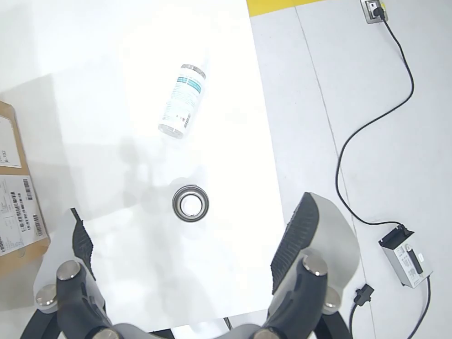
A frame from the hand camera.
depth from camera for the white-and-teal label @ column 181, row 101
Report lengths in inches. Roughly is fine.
roughly 12 in
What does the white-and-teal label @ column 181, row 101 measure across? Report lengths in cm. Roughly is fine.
roughly 4 cm
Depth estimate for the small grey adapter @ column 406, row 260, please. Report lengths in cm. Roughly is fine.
roughly 91 cm
